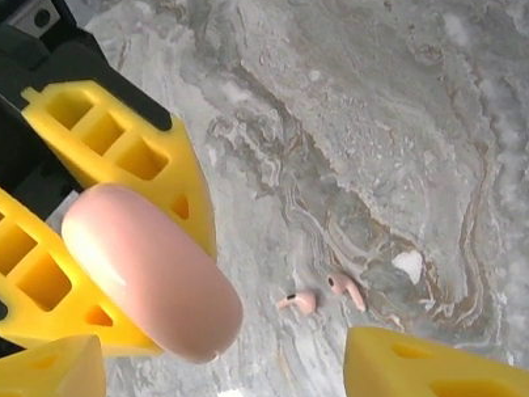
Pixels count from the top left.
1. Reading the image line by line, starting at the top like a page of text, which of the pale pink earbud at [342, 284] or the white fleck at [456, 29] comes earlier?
The white fleck.
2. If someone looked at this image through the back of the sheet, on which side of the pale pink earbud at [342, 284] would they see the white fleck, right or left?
Left.
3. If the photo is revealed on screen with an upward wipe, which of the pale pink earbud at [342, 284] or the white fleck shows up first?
The pale pink earbud.
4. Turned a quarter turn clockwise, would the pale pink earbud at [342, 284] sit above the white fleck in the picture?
Yes.
